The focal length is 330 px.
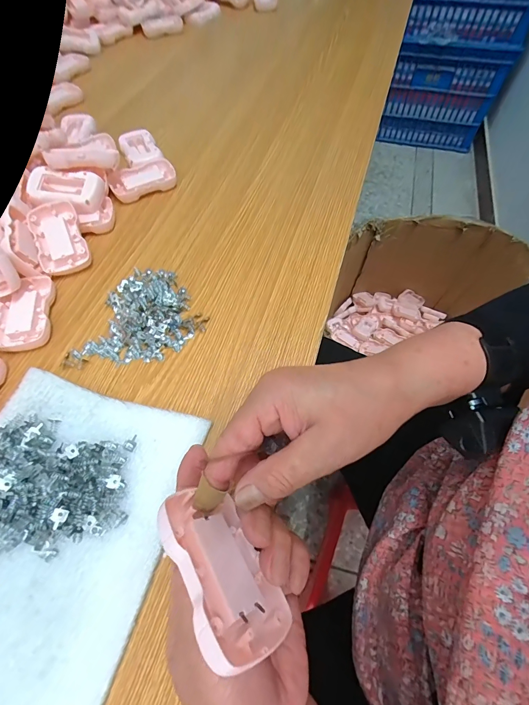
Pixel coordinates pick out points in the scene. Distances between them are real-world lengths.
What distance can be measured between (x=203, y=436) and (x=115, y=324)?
157mm

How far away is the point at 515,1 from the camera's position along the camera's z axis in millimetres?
1025

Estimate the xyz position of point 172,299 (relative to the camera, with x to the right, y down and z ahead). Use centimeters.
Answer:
(-10.0, -5.8, 36.3)

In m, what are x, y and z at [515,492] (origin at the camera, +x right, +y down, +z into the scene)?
(0.157, 0.088, 0.208)

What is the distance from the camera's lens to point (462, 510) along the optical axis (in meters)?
0.253

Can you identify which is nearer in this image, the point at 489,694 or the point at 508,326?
the point at 489,694

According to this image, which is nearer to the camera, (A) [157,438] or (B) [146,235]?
(A) [157,438]

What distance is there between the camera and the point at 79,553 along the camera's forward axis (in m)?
0.244

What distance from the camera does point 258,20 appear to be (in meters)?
0.833

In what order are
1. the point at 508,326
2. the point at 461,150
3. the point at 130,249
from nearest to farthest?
the point at 508,326 → the point at 130,249 → the point at 461,150

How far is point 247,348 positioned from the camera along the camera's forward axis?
33.9cm

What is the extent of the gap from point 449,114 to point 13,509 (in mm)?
1969

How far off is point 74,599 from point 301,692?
16.1 cm

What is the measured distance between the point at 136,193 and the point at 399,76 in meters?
1.493

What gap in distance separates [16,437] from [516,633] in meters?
0.367

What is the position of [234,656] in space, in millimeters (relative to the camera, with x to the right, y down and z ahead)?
(-14, 144, 158)

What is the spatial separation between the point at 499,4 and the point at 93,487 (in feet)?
5.424

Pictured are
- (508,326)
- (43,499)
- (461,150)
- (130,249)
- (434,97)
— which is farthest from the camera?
(461,150)

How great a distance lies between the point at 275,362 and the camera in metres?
0.330

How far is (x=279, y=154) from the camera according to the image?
497 millimetres

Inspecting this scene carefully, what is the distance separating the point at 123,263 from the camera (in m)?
0.401

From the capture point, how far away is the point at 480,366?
0.740ft

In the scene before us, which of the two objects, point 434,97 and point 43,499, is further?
point 434,97
